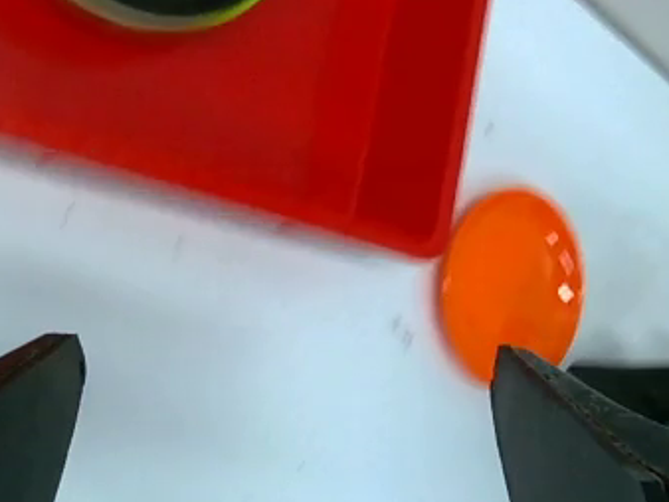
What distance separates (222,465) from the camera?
0.451 meters

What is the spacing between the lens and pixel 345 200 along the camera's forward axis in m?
0.497

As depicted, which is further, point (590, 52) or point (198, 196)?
point (590, 52)

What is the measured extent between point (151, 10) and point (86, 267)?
0.441ft

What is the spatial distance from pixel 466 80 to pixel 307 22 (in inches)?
4.06

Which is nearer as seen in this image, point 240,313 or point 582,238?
point 240,313

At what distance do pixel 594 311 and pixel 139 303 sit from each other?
402mm

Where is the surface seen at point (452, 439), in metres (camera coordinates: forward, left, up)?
(0.561, -0.085, -0.137)

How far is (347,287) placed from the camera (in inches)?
19.83

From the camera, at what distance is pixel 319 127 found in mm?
484

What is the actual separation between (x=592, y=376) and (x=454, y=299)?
0.116 meters

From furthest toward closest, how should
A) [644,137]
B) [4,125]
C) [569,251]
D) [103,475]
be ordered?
1. [644,137]
2. [569,251]
3. [103,475]
4. [4,125]

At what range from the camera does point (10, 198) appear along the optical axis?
0.380m

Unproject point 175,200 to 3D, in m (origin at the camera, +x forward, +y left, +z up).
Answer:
(0.431, 0.089, 0.028)

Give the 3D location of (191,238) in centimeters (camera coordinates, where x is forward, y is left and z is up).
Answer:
(43.8, 8.1, 0.7)

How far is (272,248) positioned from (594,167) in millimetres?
320

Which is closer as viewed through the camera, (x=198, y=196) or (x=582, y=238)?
(x=198, y=196)

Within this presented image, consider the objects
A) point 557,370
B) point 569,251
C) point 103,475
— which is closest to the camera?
point 557,370

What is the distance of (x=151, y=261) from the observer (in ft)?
1.391

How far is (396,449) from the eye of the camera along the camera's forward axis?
52.9cm

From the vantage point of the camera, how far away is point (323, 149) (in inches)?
19.16

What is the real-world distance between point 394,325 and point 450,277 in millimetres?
55

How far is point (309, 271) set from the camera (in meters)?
0.486
